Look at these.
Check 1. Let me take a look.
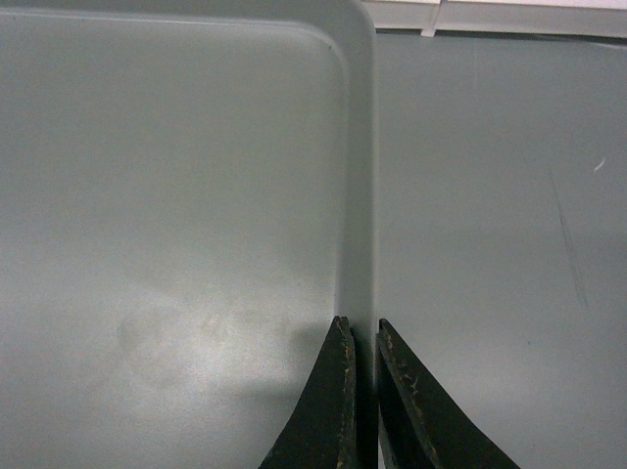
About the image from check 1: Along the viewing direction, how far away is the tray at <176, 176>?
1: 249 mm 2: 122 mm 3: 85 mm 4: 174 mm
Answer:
2
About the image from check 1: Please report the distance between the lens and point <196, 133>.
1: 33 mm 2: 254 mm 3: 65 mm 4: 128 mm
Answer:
4
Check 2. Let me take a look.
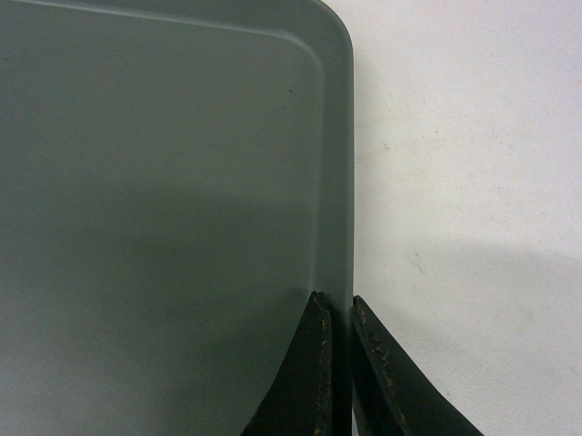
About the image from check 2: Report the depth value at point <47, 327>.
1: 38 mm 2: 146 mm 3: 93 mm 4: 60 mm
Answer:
3
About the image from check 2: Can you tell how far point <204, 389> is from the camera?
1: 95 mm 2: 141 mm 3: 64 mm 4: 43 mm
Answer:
1
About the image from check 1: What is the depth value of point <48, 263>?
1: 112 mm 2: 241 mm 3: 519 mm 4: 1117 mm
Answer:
1
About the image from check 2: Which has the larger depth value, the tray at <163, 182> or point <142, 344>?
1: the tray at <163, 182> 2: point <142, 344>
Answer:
1
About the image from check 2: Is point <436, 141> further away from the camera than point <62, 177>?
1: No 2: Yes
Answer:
2
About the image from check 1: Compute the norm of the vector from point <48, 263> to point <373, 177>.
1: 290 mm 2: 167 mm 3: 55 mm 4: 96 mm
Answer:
4
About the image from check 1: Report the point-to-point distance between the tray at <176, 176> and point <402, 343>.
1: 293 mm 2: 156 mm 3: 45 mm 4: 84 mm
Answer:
4
